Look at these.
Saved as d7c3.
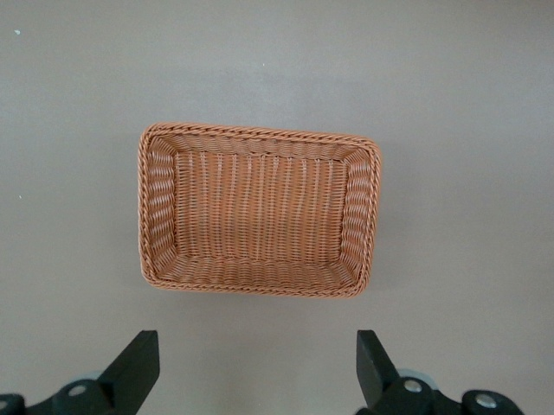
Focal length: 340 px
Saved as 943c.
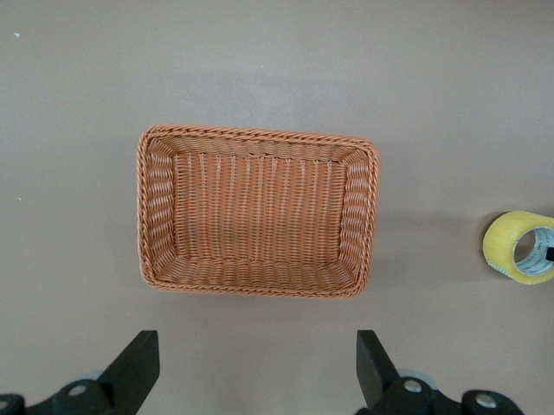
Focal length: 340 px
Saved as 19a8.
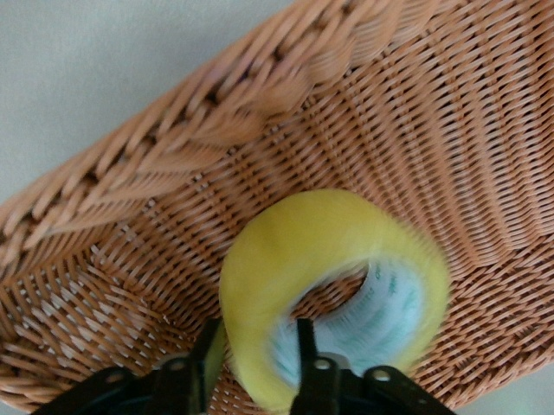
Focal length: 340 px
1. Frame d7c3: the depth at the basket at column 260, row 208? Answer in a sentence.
The camera sees the basket at column 260, row 208 at a depth of 0.541m.
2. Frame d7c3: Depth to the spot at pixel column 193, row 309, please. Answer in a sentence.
The range from the camera to the spot at pixel column 193, row 309 is 0.563m.
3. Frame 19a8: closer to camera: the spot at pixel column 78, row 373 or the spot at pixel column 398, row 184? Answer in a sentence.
Of the spot at pixel column 78, row 373 and the spot at pixel column 398, row 184, the shallower in depth is the spot at pixel column 78, row 373.
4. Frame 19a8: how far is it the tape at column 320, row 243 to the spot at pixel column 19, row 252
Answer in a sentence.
The distance of the tape at column 320, row 243 from the spot at pixel column 19, row 252 is about 0.111m.
